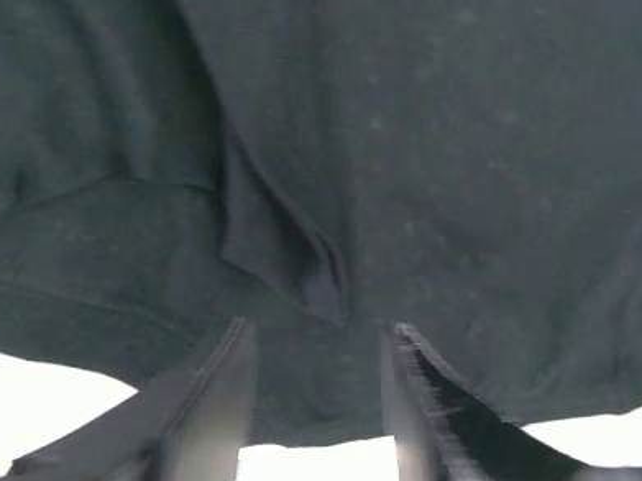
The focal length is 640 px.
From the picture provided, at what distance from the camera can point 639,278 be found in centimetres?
25.4

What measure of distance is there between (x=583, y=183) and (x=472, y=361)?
0.265ft

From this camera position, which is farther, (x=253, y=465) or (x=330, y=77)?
(x=253, y=465)

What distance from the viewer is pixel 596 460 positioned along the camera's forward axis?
0.927 ft

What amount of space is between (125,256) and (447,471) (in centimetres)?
15.9

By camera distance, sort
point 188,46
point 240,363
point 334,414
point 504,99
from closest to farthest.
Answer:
point 240,363, point 188,46, point 504,99, point 334,414

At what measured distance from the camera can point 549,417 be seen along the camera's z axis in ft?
0.881

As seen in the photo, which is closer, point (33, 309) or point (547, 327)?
point (33, 309)

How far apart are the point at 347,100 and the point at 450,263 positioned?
0.072 m

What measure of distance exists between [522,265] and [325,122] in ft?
0.310

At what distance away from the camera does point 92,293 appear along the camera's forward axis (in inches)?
8.23

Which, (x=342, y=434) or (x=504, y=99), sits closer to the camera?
(x=504, y=99)

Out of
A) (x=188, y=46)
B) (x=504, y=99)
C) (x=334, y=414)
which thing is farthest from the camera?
(x=334, y=414)

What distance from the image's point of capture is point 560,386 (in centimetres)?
26.4

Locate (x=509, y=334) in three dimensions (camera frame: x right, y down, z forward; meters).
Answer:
(0.074, 0.037, 0.249)

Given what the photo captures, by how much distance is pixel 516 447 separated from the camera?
78 millimetres

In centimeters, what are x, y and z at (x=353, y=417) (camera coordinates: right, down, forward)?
(1.3, 6.8, 24.7)

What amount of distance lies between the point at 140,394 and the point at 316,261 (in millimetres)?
125

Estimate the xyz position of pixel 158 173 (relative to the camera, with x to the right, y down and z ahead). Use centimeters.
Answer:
(-5.0, -2.1, 20.1)

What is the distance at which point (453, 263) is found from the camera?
0.234m

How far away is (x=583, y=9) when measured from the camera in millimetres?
212

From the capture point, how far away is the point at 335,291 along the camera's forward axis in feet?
0.746

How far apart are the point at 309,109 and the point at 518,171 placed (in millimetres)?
80
